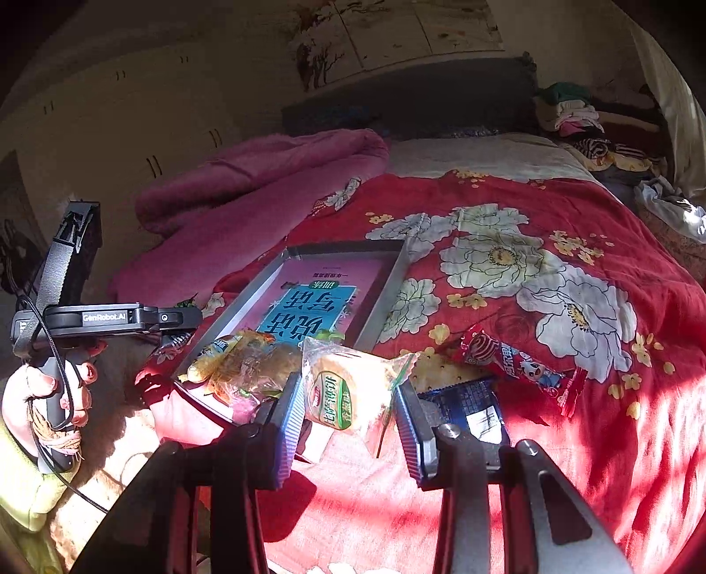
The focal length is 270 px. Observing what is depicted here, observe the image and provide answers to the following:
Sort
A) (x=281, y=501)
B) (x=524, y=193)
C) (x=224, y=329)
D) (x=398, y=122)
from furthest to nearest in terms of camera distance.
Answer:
(x=398, y=122) > (x=524, y=193) > (x=224, y=329) > (x=281, y=501)

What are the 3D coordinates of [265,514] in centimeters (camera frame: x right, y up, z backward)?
(-6.9, -16.8, -16.7)

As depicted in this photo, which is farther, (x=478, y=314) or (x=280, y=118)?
(x=280, y=118)

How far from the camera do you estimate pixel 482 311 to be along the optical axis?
0.247m

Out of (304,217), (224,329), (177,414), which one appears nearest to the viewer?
(177,414)

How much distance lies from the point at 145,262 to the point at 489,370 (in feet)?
2.026

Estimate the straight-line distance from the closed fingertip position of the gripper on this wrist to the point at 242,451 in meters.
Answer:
0.070

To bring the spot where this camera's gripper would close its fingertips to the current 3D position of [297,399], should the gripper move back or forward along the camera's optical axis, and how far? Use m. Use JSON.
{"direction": "back", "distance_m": 0.027}

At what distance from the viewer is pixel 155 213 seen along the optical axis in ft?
2.418

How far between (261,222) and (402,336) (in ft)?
1.503

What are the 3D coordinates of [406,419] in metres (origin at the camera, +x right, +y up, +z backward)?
(0.020, -0.038, -0.087)

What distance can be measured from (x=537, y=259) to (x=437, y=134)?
5.975 ft

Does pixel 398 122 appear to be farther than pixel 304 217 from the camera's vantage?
Yes

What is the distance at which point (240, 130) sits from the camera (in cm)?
236.4

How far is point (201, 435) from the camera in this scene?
248 mm

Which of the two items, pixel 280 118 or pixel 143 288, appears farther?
pixel 280 118

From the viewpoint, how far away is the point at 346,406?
0.339ft

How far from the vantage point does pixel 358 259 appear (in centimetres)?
41.0

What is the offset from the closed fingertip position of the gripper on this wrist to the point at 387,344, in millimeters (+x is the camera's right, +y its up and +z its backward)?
(37, 1, -145)

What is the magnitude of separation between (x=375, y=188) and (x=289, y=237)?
27.1 centimetres

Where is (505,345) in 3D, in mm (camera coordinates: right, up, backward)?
(128, -30, -196)

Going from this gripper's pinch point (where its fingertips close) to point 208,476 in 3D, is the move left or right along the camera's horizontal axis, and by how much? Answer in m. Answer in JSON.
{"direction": "left", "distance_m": 0.044}

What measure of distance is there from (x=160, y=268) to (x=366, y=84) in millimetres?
2149

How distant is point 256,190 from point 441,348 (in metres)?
0.757

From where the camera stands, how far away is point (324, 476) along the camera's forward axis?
185 mm

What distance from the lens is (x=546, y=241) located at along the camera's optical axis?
0.289m

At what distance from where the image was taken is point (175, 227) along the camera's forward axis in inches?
31.34
